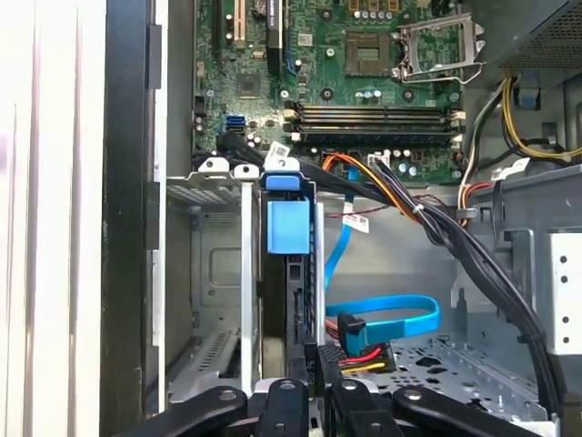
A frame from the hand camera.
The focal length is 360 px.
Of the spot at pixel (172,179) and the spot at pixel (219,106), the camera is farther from the spot at pixel (219,106).
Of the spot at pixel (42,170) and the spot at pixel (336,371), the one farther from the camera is the spot at pixel (42,170).
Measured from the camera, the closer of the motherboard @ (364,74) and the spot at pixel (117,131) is the spot at pixel (117,131).
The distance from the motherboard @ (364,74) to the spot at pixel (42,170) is 31 cm.
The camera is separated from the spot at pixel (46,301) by 33 cm.
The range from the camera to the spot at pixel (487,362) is 29 cm.
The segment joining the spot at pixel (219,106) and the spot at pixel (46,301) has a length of 24 cm.
